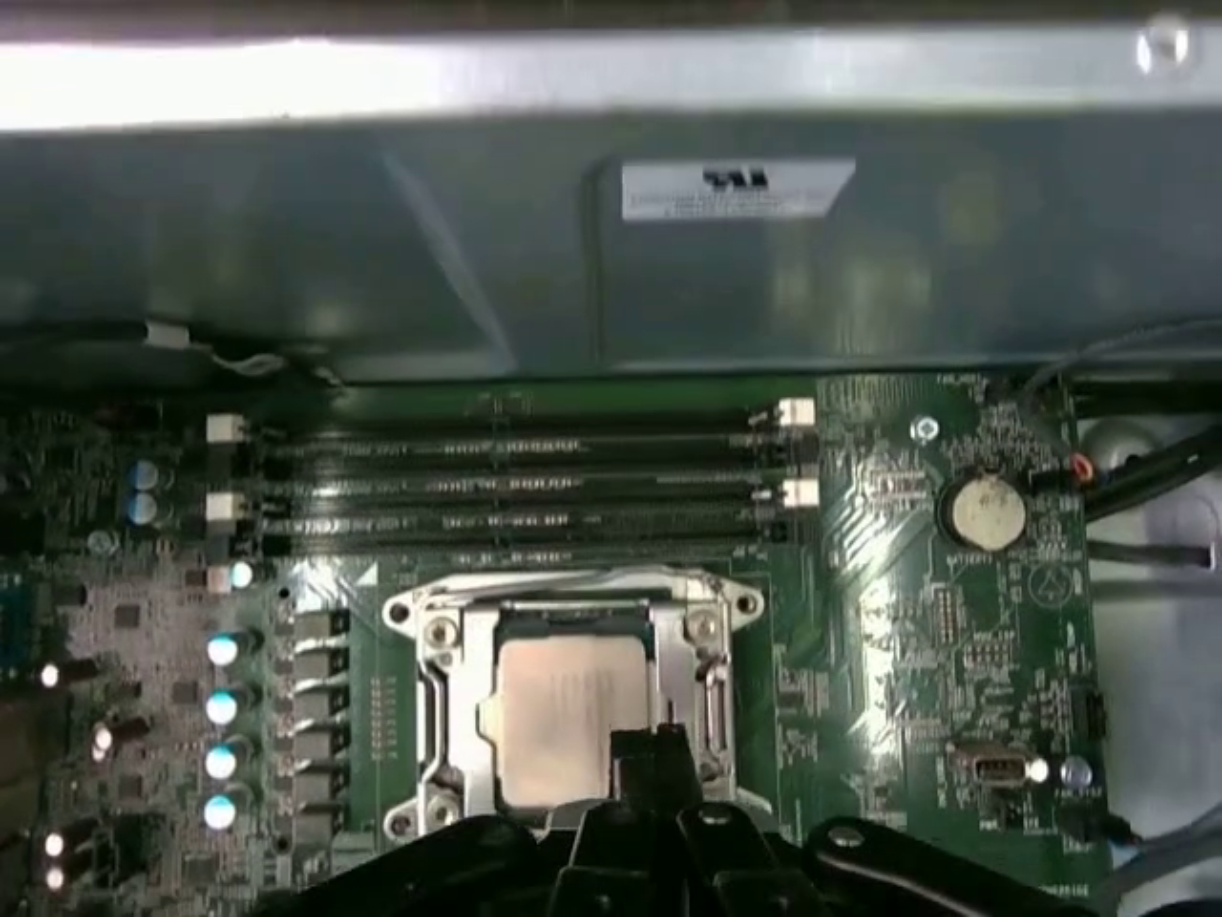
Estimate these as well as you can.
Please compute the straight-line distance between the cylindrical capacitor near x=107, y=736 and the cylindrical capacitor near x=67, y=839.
roughly 0.027m
